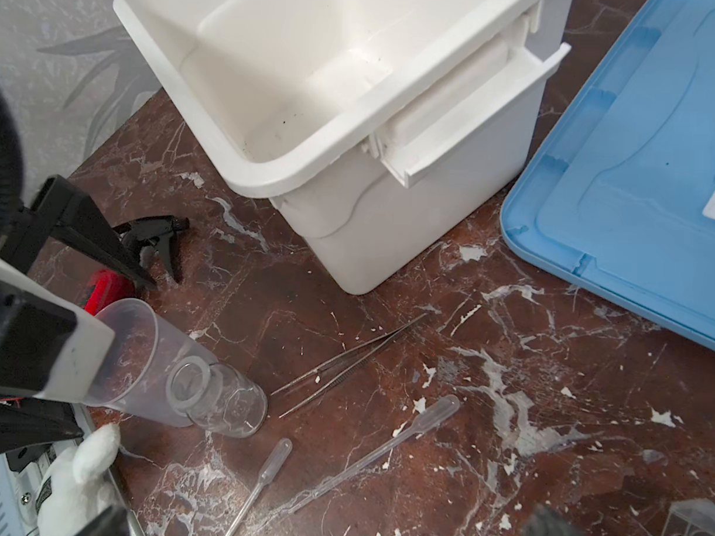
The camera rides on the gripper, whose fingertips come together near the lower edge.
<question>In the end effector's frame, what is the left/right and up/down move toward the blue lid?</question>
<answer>Right: 27.2cm, up: 2.4cm.</answer>
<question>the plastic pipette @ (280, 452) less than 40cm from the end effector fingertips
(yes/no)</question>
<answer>Yes.</answer>
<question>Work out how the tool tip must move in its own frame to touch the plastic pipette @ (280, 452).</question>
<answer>Left: 2.9cm, down: 14.5cm, forward: 15.7cm.</answer>
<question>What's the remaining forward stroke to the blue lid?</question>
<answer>Approximately 21.3cm.</answer>
